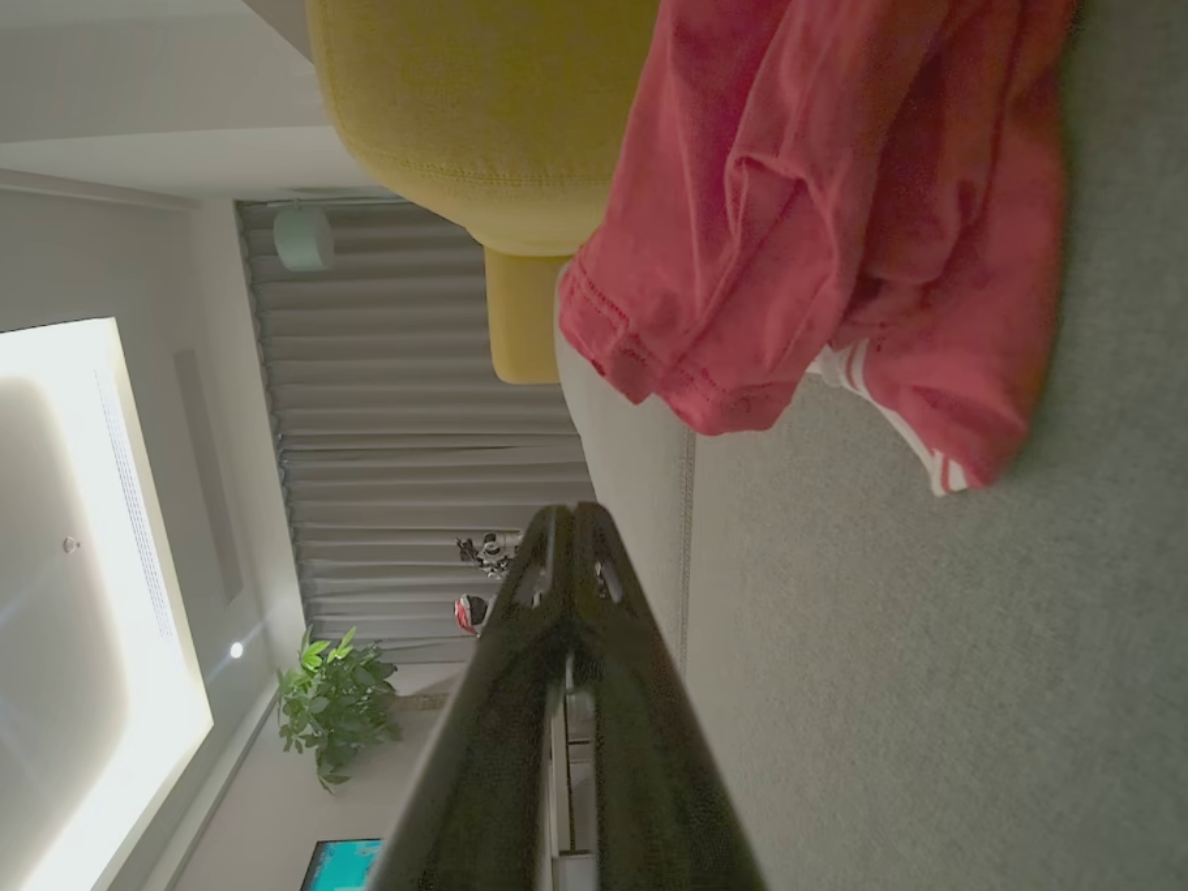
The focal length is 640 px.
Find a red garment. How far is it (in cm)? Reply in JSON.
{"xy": [833, 217], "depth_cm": 14.1}
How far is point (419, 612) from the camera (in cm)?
439.1
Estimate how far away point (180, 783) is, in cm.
337.2
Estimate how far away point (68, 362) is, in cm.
284.8
